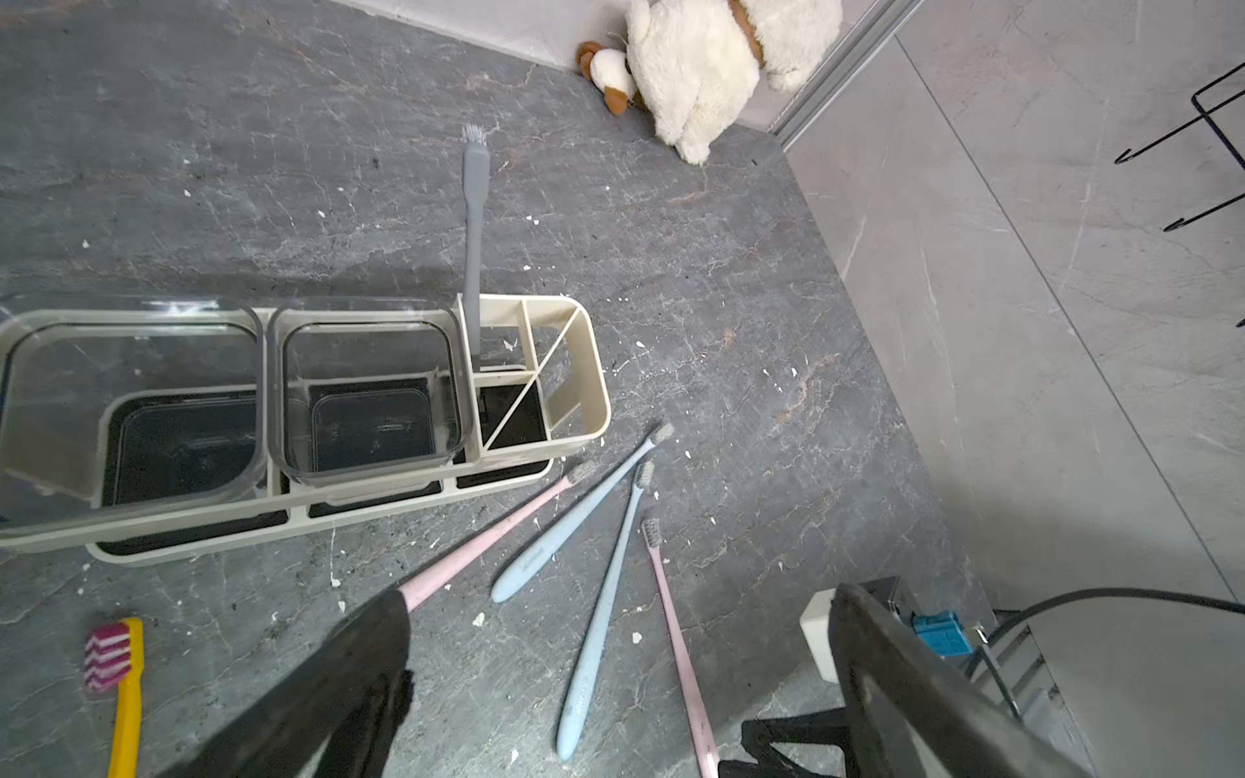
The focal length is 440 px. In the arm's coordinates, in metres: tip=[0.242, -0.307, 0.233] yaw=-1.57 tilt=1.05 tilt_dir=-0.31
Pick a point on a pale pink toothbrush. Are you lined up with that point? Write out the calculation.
Pale pink toothbrush: at (421, 587)
Spot straight below the gripper: (451, 626)
Gap right in the picture: about -0.022 m
Gap up in the picture: about 0.019 m
Picture right, in the arm's axes = (cos(yaw), sin(yaw)) = (cos(-1.57), sin(-1.57)) = (0.001, -1.000)
Picture up, in the arm's axes = (-sin(yaw), cos(yaw)) = (1.000, 0.001)
Move = gap right * picture right + gap up * picture up = -0.022 * (0.001, -1.000) + 0.019 * (1.000, 0.001) = (0.019, 0.022) m
Goal = tip + move = (0.242, -0.307) + (0.019, 0.022) = (0.261, -0.285) m
Length of the move = sqrt(0.019^2 + 0.022^2) = 0.029 m
Lined up (within 0.02 m)? 0.029 >= 0.02, so no
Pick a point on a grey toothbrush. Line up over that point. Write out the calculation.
Grey toothbrush: at (482, 185)
Spot straight below the gripper: (451, 626)
Gap right in the picture: about -0.045 m, after correcting for the viewing angle (in raw pixels, the point is right of the landing spot)
Gap up in the picture: about 0.144 m
Picture right, in the arm's axes = (cos(yaw), sin(yaw)) = (cos(-1.57), sin(-1.57)) = (0.001, -1.000)
Picture up, in the arm's axes = (-sin(yaw), cos(yaw)) = (1.000, 0.001)
Move = gap right * picture right + gap up * picture up = -0.045 * (0.001, -1.000) + 0.144 * (1.000, 0.001) = (0.144, 0.045) m
Goal = tip + move = (0.242, -0.307) + (0.144, 0.045) = (0.386, -0.262) m
Length of the move = sqrt(0.144^2 + 0.045^2) = 0.151 m
Lined up already (within 0.02 m)? 0.151 >= 0.02, so no
